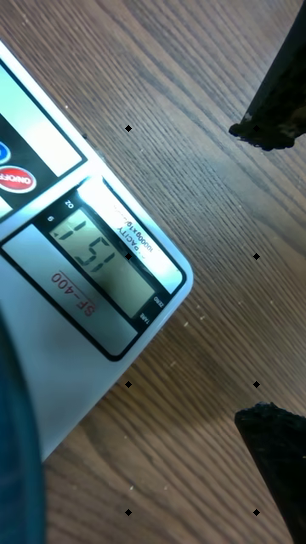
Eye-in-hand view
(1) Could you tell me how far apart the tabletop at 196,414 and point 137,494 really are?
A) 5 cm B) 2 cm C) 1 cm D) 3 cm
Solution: A)
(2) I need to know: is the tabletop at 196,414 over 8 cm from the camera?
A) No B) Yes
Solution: B)
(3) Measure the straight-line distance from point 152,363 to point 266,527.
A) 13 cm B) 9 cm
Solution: A)
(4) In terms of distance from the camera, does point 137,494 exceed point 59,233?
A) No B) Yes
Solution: B)
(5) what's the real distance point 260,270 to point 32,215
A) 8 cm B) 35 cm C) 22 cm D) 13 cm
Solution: D)
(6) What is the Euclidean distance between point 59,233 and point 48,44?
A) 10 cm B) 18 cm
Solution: A)
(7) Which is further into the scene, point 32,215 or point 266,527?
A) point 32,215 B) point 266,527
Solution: B)
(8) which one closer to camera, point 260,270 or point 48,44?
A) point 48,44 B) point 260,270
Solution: A)
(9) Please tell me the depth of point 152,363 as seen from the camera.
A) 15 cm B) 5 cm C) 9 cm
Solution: A)
